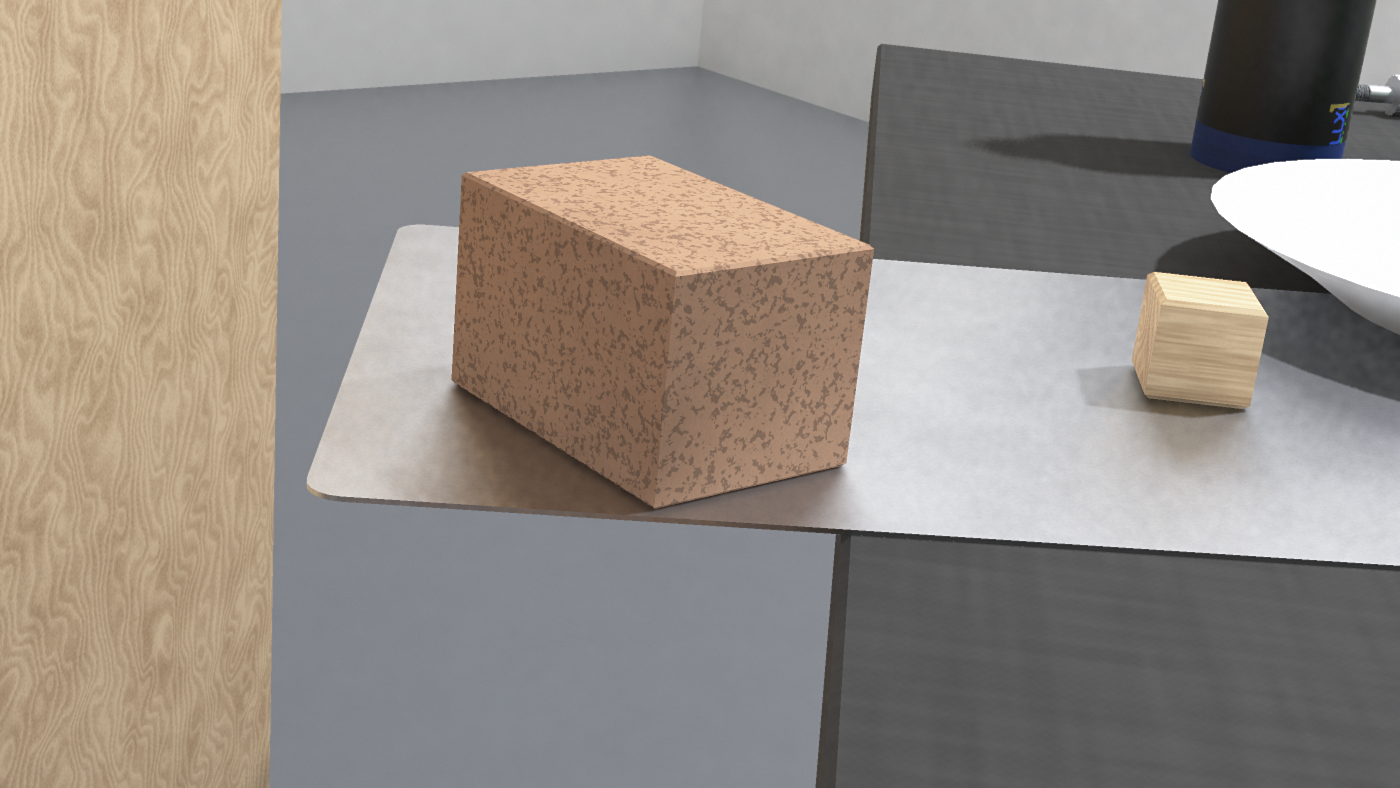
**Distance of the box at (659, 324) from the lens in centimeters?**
38.3

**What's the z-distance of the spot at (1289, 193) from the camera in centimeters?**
64.2

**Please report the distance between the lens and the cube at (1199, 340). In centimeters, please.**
48.0

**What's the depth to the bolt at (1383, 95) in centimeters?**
88.8

